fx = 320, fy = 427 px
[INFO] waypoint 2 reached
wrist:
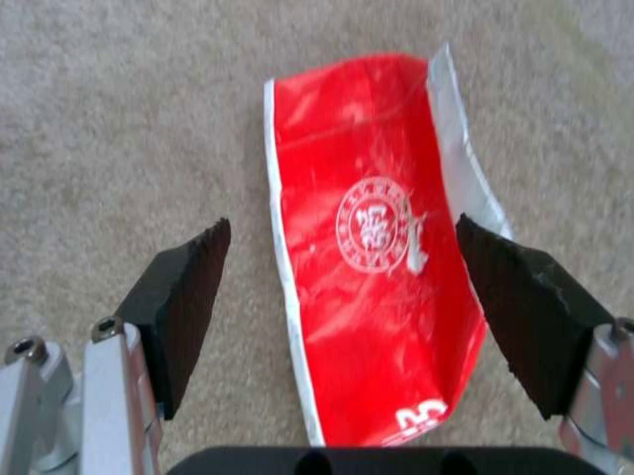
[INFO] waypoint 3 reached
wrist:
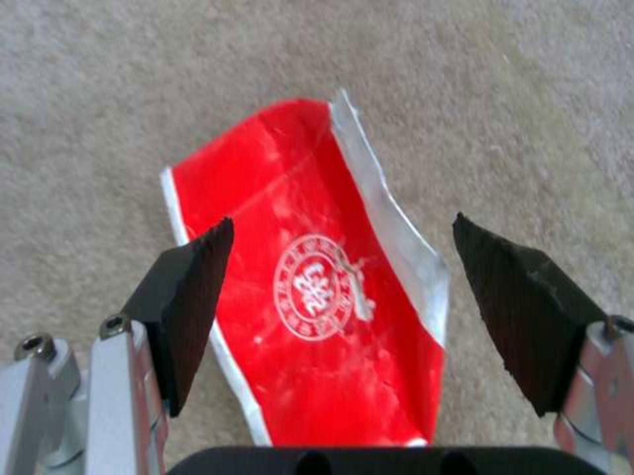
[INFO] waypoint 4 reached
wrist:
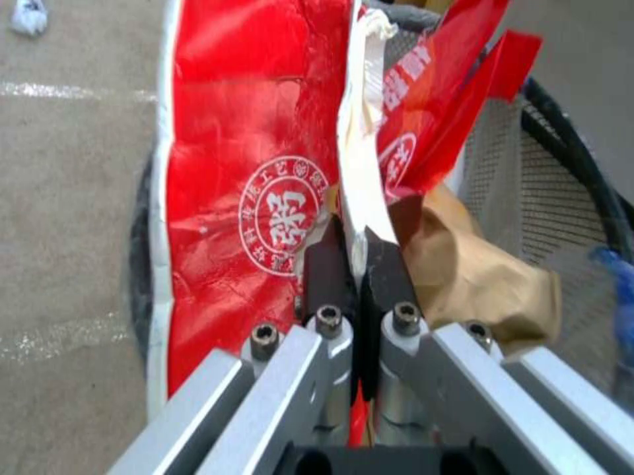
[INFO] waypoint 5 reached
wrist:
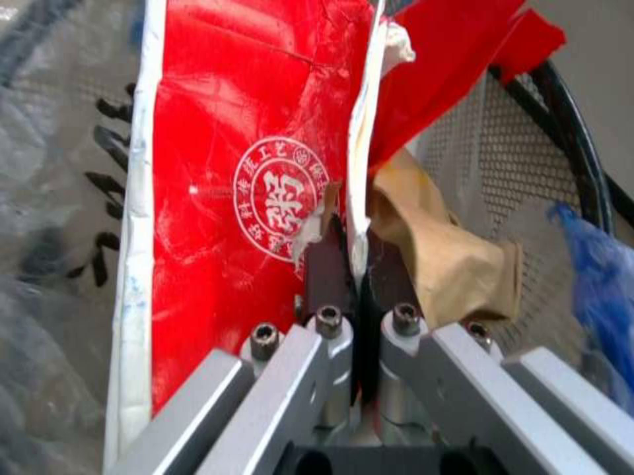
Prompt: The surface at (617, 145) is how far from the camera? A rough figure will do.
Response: 113 cm

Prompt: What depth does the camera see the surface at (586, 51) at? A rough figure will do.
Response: 120 cm

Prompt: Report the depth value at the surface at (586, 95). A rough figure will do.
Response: 120 cm

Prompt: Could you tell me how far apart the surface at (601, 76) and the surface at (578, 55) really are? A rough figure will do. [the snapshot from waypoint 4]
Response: 11 cm

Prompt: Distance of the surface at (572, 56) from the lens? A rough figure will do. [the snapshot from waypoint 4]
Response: 130 cm

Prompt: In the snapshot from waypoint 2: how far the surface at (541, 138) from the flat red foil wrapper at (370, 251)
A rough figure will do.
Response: 15 cm

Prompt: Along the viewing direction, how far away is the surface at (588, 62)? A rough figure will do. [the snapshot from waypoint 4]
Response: 126 cm

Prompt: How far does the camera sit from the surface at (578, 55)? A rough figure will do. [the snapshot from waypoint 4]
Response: 129 cm

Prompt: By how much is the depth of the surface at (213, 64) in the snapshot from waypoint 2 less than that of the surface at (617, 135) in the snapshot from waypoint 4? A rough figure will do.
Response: 98 cm

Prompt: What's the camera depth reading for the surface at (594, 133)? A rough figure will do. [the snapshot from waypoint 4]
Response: 125 cm

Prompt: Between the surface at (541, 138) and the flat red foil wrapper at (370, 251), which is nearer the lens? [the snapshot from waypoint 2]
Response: the flat red foil wrapper at (370, 251)

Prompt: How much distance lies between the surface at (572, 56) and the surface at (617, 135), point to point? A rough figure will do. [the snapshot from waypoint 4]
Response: 30 cm

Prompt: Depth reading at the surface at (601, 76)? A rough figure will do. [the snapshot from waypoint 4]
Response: 123 cm

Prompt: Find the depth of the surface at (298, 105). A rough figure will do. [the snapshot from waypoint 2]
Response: 18 cm

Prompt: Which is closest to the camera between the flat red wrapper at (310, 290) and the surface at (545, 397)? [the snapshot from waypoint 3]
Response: the surface at (545, 397)

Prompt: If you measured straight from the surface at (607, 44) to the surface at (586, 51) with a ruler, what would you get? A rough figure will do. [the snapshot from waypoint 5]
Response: 6 cm

